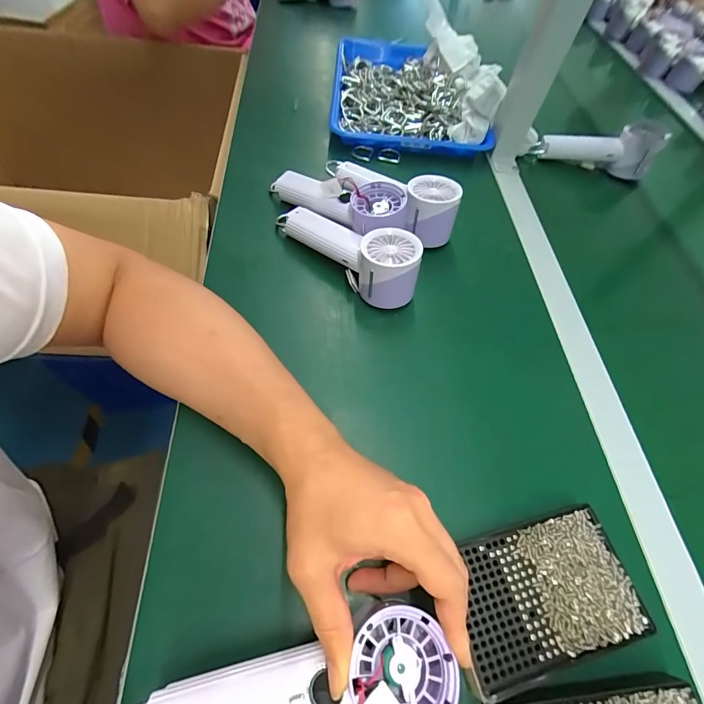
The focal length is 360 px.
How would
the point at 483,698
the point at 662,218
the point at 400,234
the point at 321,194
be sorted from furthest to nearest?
the point at 662,218
the point at 321,194
the point at 400,234
the point at 483,698

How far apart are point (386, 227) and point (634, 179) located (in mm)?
477

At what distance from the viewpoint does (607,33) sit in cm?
84.7

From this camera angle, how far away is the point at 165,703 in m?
0.203

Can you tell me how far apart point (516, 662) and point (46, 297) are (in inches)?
16.25

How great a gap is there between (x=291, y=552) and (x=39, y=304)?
23.7 cm

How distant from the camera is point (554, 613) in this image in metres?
0.258

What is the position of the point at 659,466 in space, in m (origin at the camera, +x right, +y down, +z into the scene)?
(0.401, 0.149, 0.469)

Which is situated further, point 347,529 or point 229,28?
point 229,28

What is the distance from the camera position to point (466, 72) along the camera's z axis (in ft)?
1.916

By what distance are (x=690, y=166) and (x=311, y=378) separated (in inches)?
35.13

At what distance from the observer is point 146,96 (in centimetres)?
82.1

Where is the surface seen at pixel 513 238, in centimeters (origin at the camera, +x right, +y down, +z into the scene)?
(21.8, -15.3, 48.5)

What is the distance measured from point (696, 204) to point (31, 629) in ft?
3.595

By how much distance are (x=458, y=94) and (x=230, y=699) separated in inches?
29.42

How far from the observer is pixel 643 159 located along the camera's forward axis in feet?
1.796

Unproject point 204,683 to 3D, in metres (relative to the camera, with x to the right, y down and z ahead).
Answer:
(-0.086, 0.194, 0.210)

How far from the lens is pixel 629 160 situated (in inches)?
21.82

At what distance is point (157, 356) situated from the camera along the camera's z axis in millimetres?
287

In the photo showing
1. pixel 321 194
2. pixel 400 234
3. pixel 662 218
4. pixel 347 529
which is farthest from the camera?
pixel 662 218

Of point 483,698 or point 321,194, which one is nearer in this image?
point 483,698

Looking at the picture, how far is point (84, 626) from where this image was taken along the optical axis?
34.2 cm
